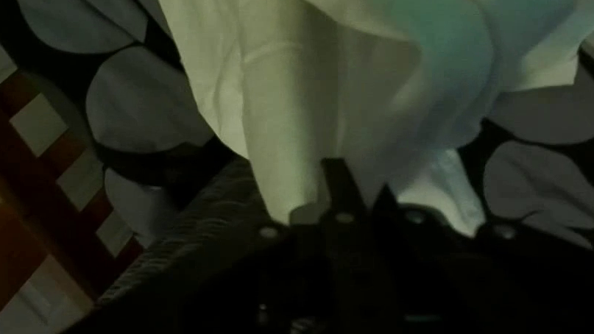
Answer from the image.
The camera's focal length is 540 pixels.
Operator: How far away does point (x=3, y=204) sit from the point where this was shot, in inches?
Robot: Roughly 23.2 in.
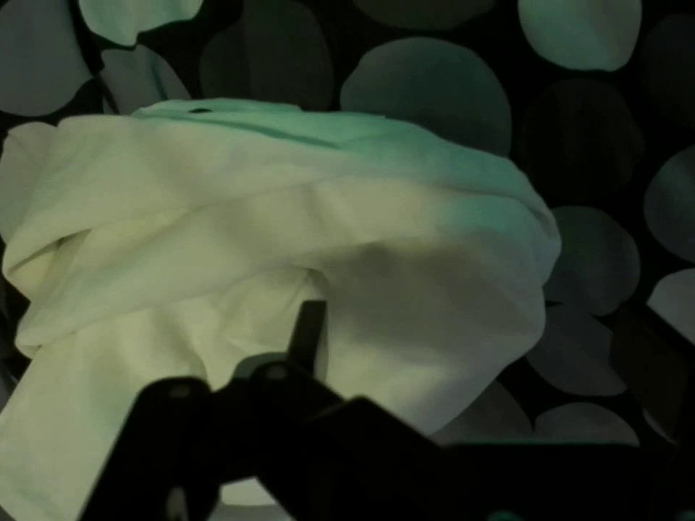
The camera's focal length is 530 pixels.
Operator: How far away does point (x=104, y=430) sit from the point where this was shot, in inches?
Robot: Roughly 7.8 in.
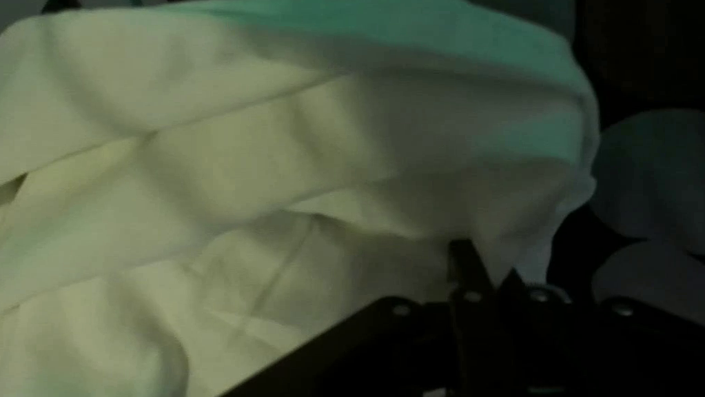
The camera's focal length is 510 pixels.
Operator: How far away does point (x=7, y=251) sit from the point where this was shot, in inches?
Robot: Roughly 6.4 in.
